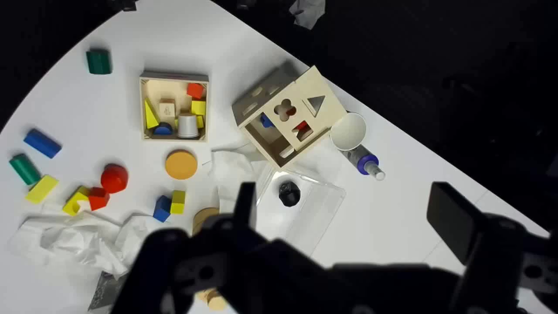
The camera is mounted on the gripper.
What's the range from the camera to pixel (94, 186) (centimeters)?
73.9 centimeters

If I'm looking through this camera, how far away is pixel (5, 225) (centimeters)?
72.2 centimeters

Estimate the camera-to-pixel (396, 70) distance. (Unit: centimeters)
164.8 centimeters

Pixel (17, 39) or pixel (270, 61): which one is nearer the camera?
Pixel (270, 61)

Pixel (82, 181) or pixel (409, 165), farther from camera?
Pixel (409, 165)

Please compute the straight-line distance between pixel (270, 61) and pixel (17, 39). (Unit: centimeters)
106.0 centimeters

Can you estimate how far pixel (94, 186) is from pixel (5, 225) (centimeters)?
21.1 centimeters

